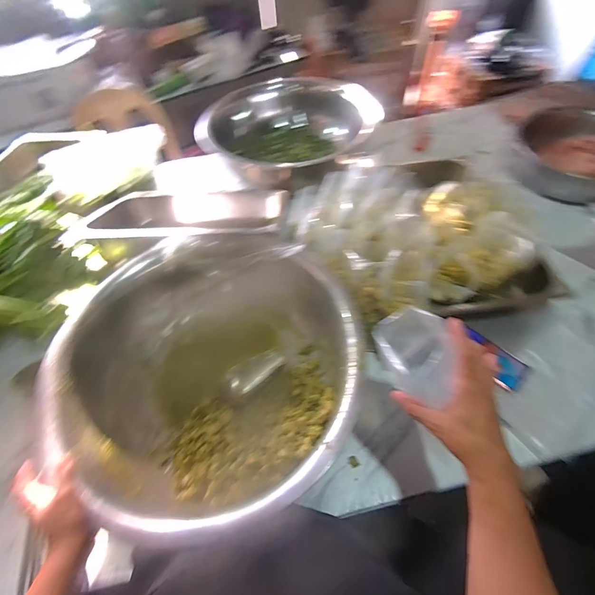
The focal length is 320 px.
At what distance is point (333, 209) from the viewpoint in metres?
0.690

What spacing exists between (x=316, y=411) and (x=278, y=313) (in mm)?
249

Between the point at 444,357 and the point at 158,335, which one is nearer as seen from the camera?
the point at 444,357

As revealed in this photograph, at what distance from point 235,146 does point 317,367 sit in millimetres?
809

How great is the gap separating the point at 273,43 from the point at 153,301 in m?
2.024

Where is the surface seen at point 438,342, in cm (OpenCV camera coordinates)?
(16.2, 5.2, 36.2)

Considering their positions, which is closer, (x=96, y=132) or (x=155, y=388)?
(x=155, y=388)

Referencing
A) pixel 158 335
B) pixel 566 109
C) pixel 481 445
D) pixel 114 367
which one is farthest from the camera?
pixel 566 109

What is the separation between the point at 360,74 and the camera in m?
1.856

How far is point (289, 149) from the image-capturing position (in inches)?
44.09

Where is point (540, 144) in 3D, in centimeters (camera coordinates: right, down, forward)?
(80.4, -50.6, 104.4)

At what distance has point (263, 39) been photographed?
6.058 ft

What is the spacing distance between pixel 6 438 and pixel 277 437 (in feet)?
1.960

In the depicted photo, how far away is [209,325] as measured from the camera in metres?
0.813

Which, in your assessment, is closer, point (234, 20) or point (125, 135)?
point (125, 135)

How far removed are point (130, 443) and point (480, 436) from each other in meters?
0.590

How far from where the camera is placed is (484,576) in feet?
1.004

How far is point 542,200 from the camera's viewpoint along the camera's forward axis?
979 mm

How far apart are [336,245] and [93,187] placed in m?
0.927

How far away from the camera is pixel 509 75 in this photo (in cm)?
214.9

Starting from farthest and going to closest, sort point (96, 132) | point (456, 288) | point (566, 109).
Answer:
point (96, 132) → point (566, 109) → point (456, 288)

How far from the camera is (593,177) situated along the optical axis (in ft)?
3.140

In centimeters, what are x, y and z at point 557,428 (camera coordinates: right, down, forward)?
(49.9, 25.1, 60.4)
